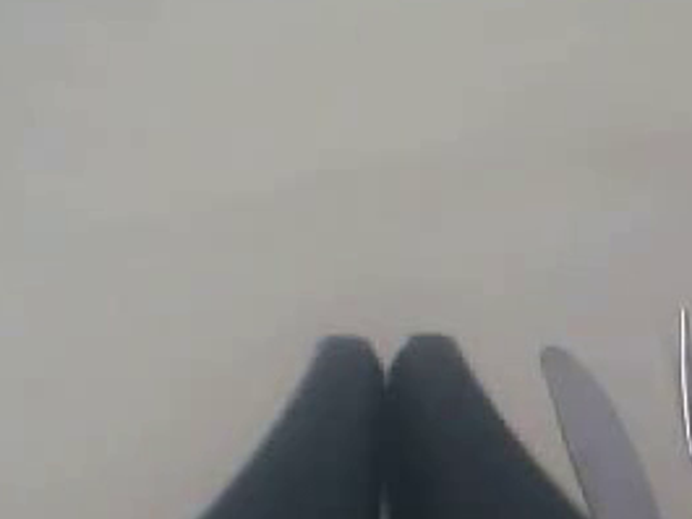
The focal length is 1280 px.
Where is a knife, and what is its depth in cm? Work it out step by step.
Location: (612, 475)
Opposite edges: (579, 481), (639, 460)
Size in the image = √((639 - 579)² + (481 - 460)²) = 64 px
Actual size ≈ 1.7 cm
Distance = focal length · actual size / size in the image = 1280 · 1.7 / 64 = 34.0 cm
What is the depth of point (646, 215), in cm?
44.5
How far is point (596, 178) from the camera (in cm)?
46.5
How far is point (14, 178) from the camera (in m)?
0.480
